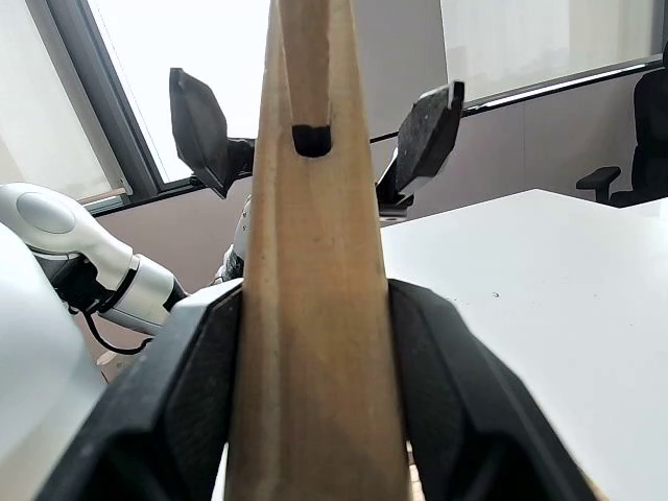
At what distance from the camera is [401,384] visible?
0.270ft

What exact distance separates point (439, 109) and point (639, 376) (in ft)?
1.168

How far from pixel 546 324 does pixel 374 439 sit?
0.425 meters

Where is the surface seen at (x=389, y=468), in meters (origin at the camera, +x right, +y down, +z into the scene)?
(0.014, 0.046, 0.073)

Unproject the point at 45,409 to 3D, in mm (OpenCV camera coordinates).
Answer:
(-186, 93, 206)

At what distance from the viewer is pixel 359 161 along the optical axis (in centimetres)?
11.0

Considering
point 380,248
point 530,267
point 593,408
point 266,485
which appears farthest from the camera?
point 530,267

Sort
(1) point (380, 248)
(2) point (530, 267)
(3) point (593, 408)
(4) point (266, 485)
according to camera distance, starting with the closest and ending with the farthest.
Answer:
(4) point (266, 485), (1) point (380, 248), (3) point (593, 408), (2) point (530, 267)

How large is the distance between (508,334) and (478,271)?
0.183 meters

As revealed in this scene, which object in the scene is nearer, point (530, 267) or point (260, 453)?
point (260, 453)

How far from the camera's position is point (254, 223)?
0.337ft

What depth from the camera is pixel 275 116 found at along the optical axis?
11.6cm

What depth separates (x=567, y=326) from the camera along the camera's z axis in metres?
0.392

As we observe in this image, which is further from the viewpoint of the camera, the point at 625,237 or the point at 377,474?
the point at 625,237

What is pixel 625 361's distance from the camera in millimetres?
325

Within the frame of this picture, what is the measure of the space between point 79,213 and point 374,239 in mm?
352

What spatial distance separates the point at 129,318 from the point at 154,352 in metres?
0.359

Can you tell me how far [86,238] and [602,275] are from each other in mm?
663

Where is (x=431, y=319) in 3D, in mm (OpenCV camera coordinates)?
(23, 12, 71)

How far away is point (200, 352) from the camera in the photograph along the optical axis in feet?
0.218

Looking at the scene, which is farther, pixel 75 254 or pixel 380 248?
pixel 75 254

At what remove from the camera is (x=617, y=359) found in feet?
1.082

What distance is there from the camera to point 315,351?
0.274ft
